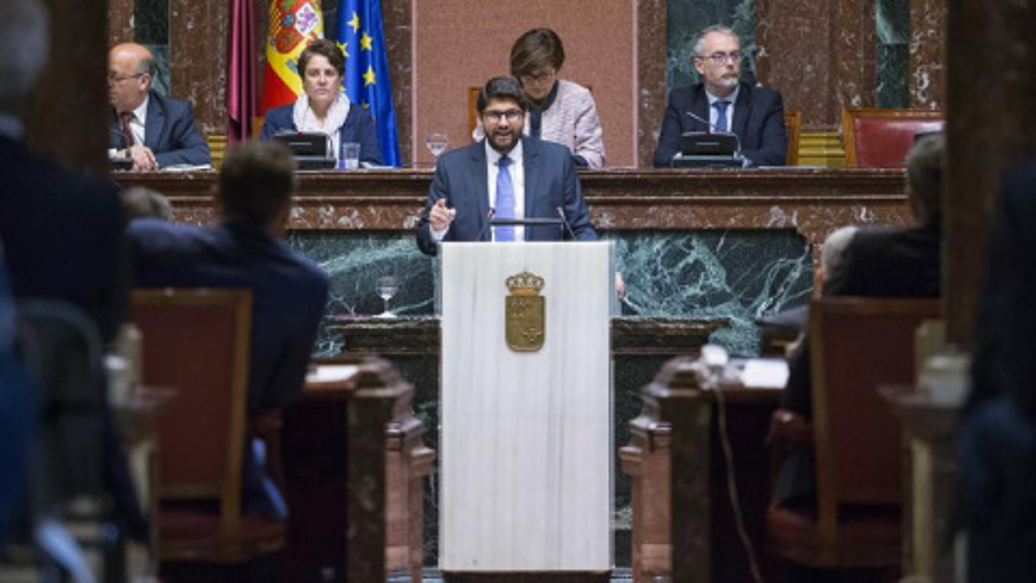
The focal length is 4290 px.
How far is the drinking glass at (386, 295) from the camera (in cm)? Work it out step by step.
Edge pixels: (387, 275), (387, 318)
Physical span: about 16.4 cm
Apparent span = 318 - 275 = 43 px
Depth = focal length * physical span / apparent span = 4290 * 16.4 / 43 = 1636.2 cm
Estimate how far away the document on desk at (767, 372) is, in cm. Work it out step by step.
Edge pixels: (740, 373), (788, 373)
Physical span: about 12.9 cm
Apparent span = 788 - 740 = 48 px
Depth = focal length * physical span / apparent span = 4290 * 12.9 / 48 = 1152.9 cm
